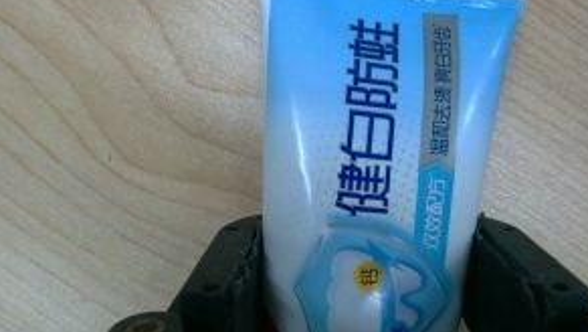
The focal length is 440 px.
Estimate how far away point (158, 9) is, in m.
0.103
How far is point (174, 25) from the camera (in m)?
0.104
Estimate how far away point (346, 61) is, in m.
0.075
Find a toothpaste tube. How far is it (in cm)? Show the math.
Pixel: (386, 51)
Edges: (265, 219), (475, 221)
Size in the image = √((475 − 265)² + (221 − 219)²) = 210 px
Physical size ≈ 3.8 cm
Depth = focal length × physical size ÷ size in the image = 440 × 3.8 ÷ 210 = 8.0 cm
